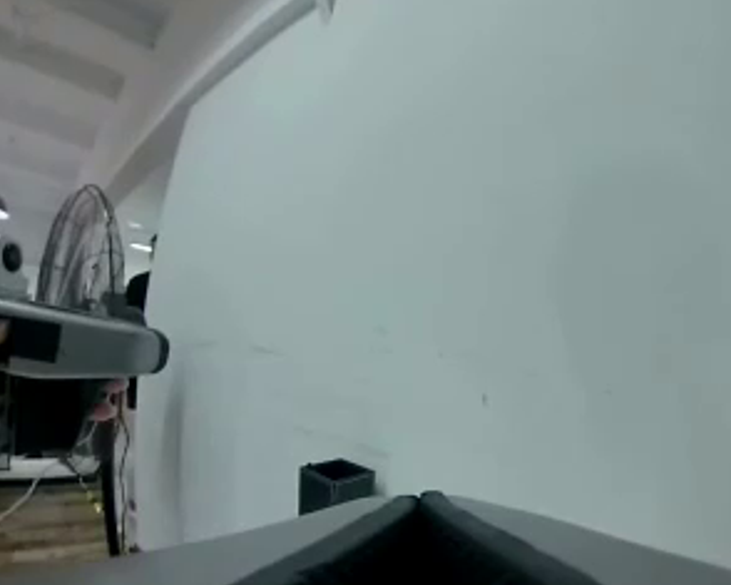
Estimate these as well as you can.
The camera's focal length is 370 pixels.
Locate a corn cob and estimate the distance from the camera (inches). I don't see the corn cob anywhere in the frame.
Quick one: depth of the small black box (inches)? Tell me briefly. From where the picture was taken, the small black box is about 21.1 inches away.
